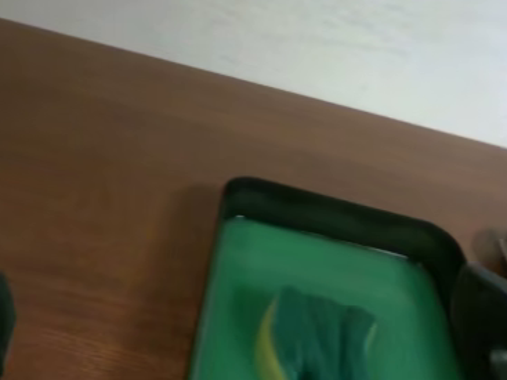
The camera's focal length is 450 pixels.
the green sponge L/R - Right
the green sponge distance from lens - 25.8 centimeters
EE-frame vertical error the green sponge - 14.4 centimeters down
